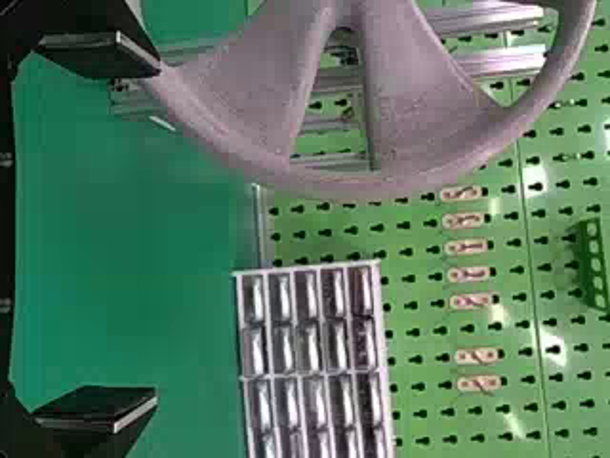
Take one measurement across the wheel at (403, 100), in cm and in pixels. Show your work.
Physical size ≈ 21.9 cm
Edges: (157, 100), (553, 100)
Size in pixels = 553 - 157 = 396 px
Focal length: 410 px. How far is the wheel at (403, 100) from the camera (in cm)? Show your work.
Distance from the camera = focal length * physical size / size in pixels = 410 * 21.9 / 396 = 22.7 cm
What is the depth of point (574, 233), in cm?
75.1
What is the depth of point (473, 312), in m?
0.76
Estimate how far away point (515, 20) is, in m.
0.35
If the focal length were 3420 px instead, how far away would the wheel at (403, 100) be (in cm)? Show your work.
Distance from the camera = focal length * physical size / size in pixels = 3420 * 21.9 / 396 = 189.1 cm
